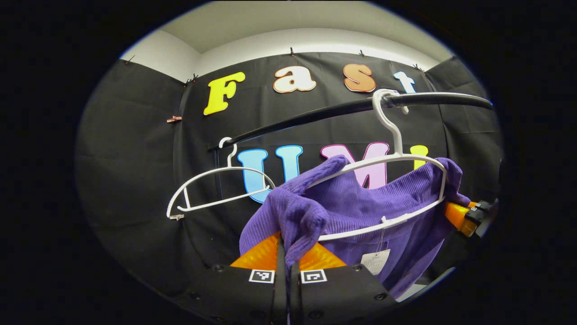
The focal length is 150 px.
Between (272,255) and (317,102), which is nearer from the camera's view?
(272,255)

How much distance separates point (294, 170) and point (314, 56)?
0.796 metres

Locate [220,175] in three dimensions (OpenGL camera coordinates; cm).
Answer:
(-35.4, -6.5, -68.8)

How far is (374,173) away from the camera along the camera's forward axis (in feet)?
1.835

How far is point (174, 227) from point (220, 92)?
3.223 ft

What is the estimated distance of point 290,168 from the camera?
631 millimetres

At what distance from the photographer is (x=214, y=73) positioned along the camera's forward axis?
70.3 cm

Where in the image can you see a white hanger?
[398,157]

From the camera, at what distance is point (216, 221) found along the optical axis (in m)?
0.726

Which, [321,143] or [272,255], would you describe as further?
[321,143]

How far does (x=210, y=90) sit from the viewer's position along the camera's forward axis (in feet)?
2.289

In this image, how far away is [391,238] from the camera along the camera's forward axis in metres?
0.156

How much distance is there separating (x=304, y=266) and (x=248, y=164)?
619 mm

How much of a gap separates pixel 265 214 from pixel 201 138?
0.773 meters

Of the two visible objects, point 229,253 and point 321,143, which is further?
point 229,253

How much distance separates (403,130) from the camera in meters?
0.510

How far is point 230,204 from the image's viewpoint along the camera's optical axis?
70.8 cm

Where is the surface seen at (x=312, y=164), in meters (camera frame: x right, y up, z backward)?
(0.104, -0.001, -0.622)

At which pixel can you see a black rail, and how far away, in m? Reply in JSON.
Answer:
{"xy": [316, 115], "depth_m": 0.192}
